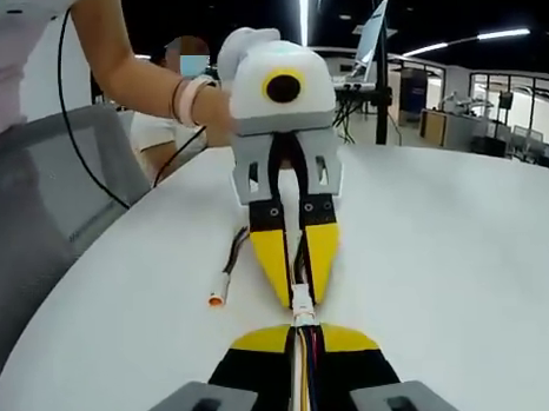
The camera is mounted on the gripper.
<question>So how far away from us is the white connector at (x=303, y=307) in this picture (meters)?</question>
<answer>0.130 m</answer>
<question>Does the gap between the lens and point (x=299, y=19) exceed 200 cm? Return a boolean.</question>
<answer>true</answer>
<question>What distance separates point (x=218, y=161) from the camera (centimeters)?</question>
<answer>48.6 cm</answer>
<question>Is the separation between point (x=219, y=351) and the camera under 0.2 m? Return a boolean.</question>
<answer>true</answer>
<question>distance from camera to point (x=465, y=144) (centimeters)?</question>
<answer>365.3 cm</answer>
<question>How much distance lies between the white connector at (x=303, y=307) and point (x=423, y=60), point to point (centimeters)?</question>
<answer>679.5 cm</answer>
